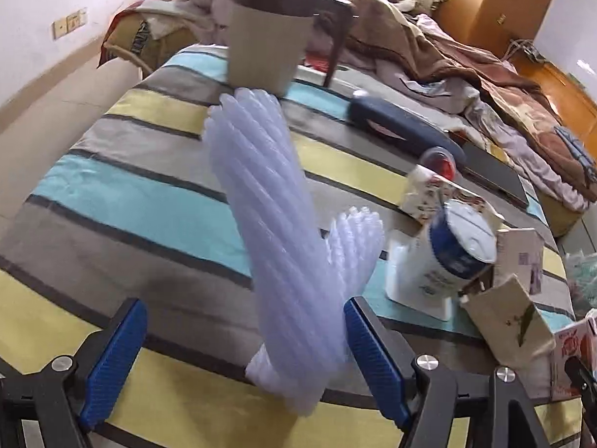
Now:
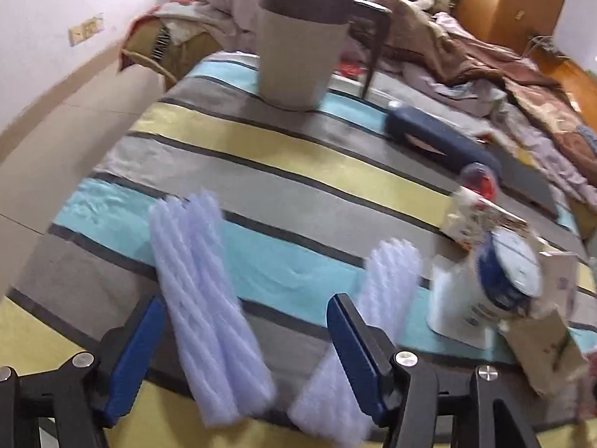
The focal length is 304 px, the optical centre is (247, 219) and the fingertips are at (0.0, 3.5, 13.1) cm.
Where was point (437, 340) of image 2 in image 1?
[394, 308]
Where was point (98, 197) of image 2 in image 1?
[74, 170]
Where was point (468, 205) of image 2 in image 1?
[423, 181]
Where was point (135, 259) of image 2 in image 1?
[105, 224]
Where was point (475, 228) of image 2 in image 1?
[430, 203]
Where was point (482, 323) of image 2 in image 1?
[440, 292]
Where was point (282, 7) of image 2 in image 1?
[252, 1]
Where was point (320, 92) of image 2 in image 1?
[286, 82]
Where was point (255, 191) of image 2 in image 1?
[221, 167]
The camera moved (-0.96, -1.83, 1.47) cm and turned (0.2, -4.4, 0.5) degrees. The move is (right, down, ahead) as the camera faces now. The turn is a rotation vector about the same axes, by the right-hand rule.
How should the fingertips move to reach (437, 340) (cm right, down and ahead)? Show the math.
Same point in image 1: (394, 308)
Lens distortion: too large to triangulate
Depth by eye ≈ 15.1 cm
Right of the camera ≈ 11.8 cm
Down from the camera ≈ 7.5 cm
Offset = (right, down, depth) − fingertips = (11.8, 7.5, 15.1) − (0.0, 3.5, 13.1) = (11.8, 4.0, 2.0) cm
Between the fingers? no
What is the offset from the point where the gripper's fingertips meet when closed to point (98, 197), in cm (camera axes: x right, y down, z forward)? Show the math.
Same point in image 1: (74, 170)
Lens distortion: too large to triangulate
Depth by eye ≈ 18.6 cm
Right of the camera ≈ -10.0 cm
Down from the camera ≈ -1.5 cm
Offset = (right, down, depth) − fingertips = (-10.0, -1.5, 18.6) − (0.0, 3.5, 13.1) = (-10.0, -5.0, 5.5) cm
Between the fingers? no
